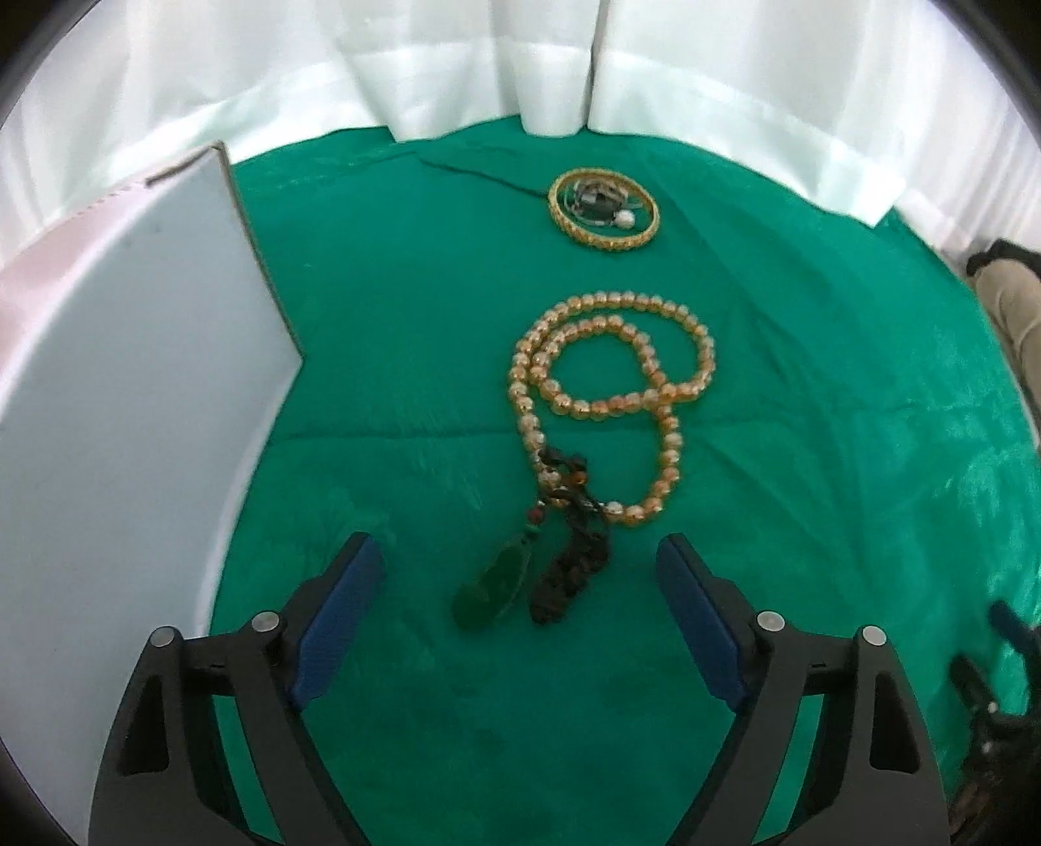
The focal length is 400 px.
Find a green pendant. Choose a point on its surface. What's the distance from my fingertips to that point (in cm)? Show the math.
Where the fingertips would meet: at (515, 531), depth ≈ 13.1 cm
Green pendant: at (479, 603), depth ≈ 11.2 cm
Forward = object depth - fingertip depth = 11.2 - 13.1 = -1.9 cm
Right of the fingertips ≈ -1.1 cm
Down from the fingertips ≈ 1.8 cm
Straight-line distance = sqrt(forward^2 + right^2 + down^2) = sqrt((-1.9)^2 + (-1.1)^2 + 1.8^2) = 2.8 cm
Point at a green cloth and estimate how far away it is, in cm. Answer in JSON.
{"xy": [370, 224], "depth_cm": 20.3}
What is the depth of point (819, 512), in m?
0.13
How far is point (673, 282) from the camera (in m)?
0.19
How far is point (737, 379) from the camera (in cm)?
16.3
